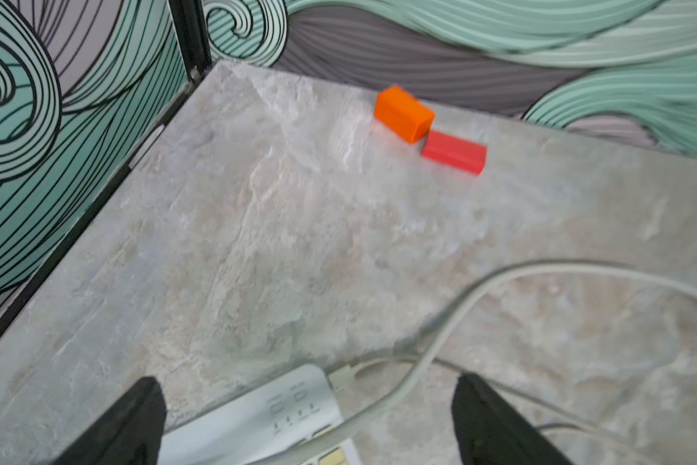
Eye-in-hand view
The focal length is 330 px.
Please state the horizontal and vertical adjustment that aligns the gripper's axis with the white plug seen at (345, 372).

right: 27 millimetres, down: 116 millimetres

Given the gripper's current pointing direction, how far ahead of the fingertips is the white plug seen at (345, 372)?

94 millimetres

